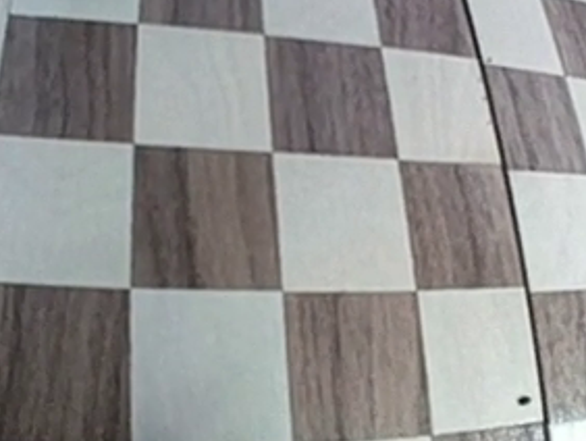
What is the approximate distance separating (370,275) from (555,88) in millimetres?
82

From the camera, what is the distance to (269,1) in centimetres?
16.4

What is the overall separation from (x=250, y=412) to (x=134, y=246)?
0.039 meters

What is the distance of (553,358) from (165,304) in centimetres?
8.8

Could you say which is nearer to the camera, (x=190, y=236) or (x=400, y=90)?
(x=190, y=236)

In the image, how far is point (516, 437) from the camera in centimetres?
14.2

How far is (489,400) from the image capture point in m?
0.143

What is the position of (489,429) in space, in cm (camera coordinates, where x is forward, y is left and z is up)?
(14.1, -4.2, -4.4)

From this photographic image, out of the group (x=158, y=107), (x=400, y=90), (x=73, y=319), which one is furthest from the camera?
(x=400, y=90)

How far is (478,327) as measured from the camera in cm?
14.9

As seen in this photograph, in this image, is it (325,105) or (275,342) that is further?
(325,105)

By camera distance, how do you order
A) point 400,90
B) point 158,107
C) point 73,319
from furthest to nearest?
point 400,90
point 158,107
point 73,319

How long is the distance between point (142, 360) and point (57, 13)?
0.259 feet

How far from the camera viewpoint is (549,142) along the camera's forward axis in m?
0.175

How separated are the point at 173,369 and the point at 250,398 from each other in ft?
0.051

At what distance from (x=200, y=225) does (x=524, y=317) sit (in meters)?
0.076

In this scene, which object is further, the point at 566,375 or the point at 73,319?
the point at 566,375

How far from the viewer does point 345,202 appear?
0.492ft

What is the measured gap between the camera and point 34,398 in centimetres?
11.7

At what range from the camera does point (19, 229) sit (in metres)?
0.127

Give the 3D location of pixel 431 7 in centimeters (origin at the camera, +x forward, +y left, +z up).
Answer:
(17.9, -3.8, 5.6)

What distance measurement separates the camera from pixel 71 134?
137 mm

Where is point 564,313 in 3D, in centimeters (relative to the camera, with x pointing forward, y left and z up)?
(15.7, -6.4, -2.3)
